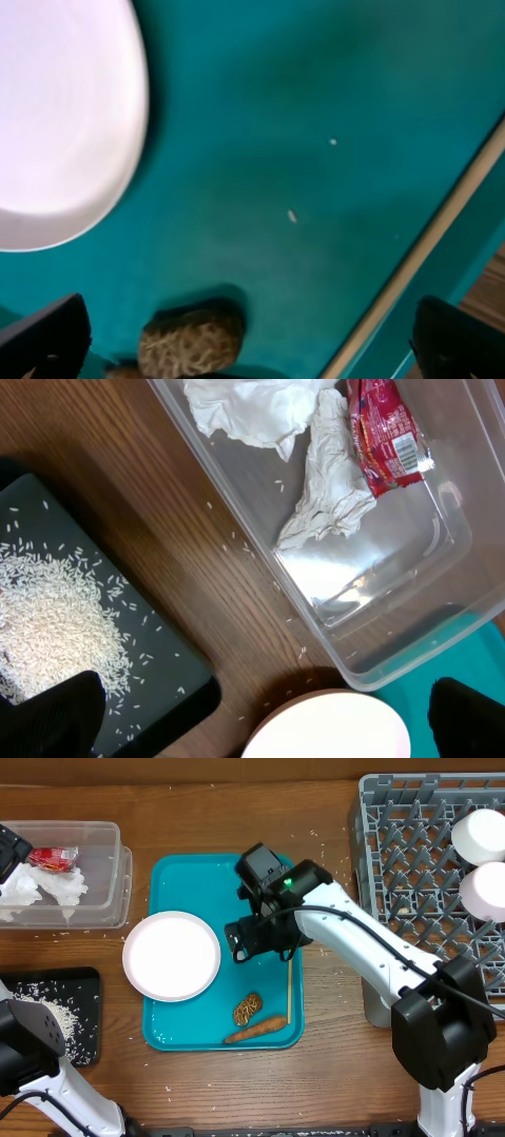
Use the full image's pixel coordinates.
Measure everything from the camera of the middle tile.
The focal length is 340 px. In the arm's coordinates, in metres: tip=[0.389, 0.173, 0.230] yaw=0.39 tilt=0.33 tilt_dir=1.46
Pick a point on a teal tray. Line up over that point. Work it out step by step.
Teal tray: at (488, 663)
Where the gripper would land: (227, 562)
Offset right in the picture ≈ 0.290 m
Offset up in the picture ≈ -0.118 m
Picture right, in the arm's axes = (cos(yaw), sin(yaw)) = (cos(0.39), sin(0.39)) = (0.925, 0.380)
Picture up, in the arm's axes = (-sin(yaw), cos(yaw)) = (-0.380, 0.925)
Move = offset right · picture right + offset up · picture up = 0.290 · (0.925, 0.380) + (-0.118) · (-0.380, 0.925) = (0.313, 0.001) m
Target = tip + move = (0.389, 0.173) + (0.313, 0.001) = (0.702, 0.174) m
Length of the move = √(0.313² + 0.001²) = 0.313 m
Lined up to begin with (within 0.02 m)? 0.313 ≥ 0.02, so no
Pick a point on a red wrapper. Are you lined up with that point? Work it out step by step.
Red wrapper: at (383, 436)
Where the gripper would land: (227, 562)
Offset right in the picture ≈ 0.126 m
Offset up in the picture ≈ 0.110 m
Picture right, in the arm's axes = (cos(yaw), sin(yaw)) = (cos(0.39), sin(0.39)) = (0.925, 0.380)
Picture up, in the arm's axes = (-sin(yaw), cos(yaw)) = (-0.380, 0.925)
Move = offset right · picture right + offset up · picture up = 0.126 · (0.925, 0.380) + 0.110 · (-0.380, 0.925) = (0.075, 0.150) m
Target = tip + move = (0.389, 0.173) + (0.075, 0.150) = (0.464, 0.323) m
Length of the move = √(0.075² + 0.150²) = 0.168 m
Lined up (within 0.02 m)? 0.168 ≥ 0.02, so no
